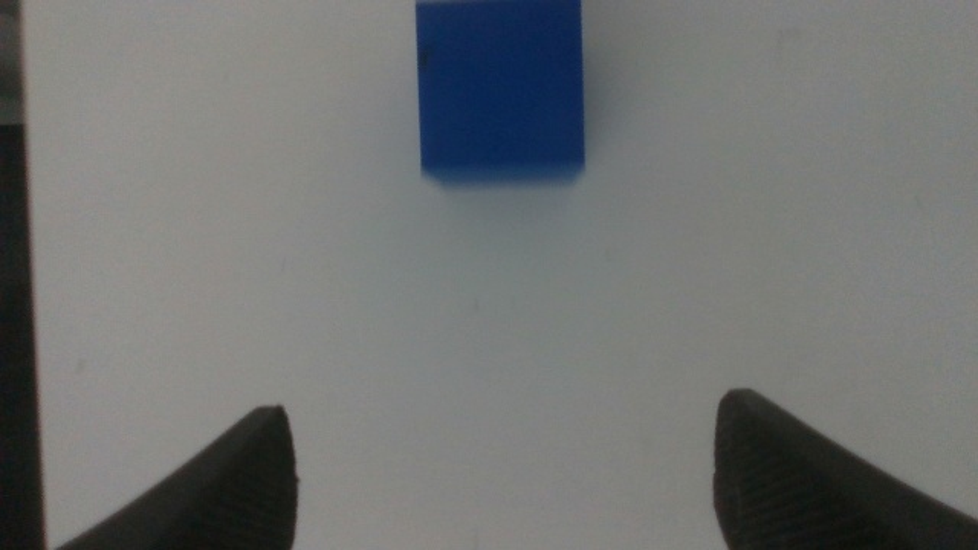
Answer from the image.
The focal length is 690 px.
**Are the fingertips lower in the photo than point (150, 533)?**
no

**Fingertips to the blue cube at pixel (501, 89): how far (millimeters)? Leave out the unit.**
128

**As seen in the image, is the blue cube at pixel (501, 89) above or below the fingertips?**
above

